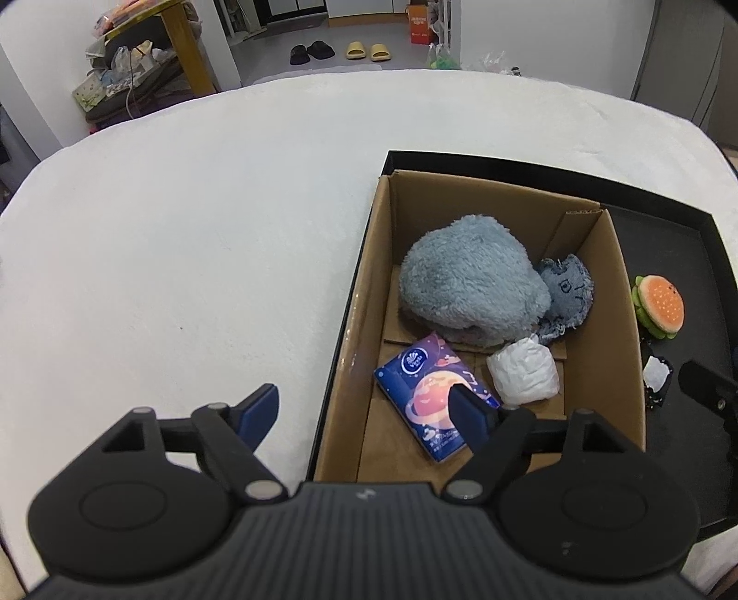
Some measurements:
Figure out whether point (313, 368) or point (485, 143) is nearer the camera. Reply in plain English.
Point (313, 368) is nearer.

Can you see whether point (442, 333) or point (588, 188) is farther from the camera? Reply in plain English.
point (588, 188)

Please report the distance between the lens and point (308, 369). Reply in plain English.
25.6 cm from the camera.

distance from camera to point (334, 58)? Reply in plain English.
Depth: 152.9 cm.

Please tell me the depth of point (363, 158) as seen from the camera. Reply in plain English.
Depth: 37.2 cm.

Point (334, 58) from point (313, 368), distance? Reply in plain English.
Roughly 190.5 cm.

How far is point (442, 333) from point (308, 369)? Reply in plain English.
About 10.4 cm apart.

